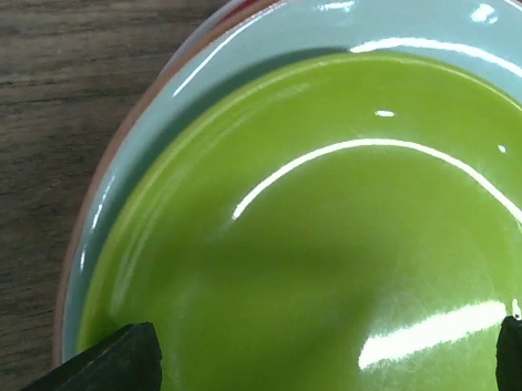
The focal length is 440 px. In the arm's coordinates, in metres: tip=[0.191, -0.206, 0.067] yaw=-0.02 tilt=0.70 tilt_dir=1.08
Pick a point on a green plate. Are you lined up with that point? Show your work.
Green plate: pixel (328, 247)
Going straight down, the gripper lands at: (293, 332)
Gap right in the picture ≈ 0.010 m
Gap up in the picture ≈ 0.023 m
Picture right, in the arm's axes = (cos(yaw), sin(yaw)) = (cos(-0.02), sin(-0.02)) = (1.000, -0.020)
Picture up, in the arm's axes = (-sin(yaw), cos(yaw)) = (0.020, 1.000)
Move = gap right × picture right + gap up × picture up = 0.010 × (1.000, -0.020) + 0.023 × (0.020, 1.000) = (0.010, 0.023) m
New position = tip + move = (0.191, -0.206) + (0.010, 0.023) = (0.201, -0.183) m
Distance to move = √(0.010² + 0.023²) = 0.025 m
Lined up (within 0.02 m)? 0.025 ≥ 0.02, so no
